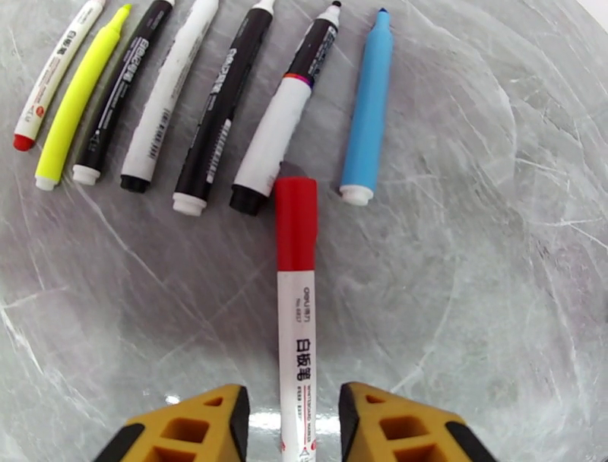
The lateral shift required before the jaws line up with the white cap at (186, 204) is 0.048 metres to the left.
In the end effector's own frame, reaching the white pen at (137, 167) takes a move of 0.072 metres to the left, 0.056 metres up and 0.066 metres forward.
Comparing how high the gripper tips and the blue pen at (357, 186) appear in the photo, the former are lower.
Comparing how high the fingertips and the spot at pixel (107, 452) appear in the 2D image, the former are higher.
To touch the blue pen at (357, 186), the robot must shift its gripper 0.023 metres to the right, 0.043 metres up and 0.071 metres forward.
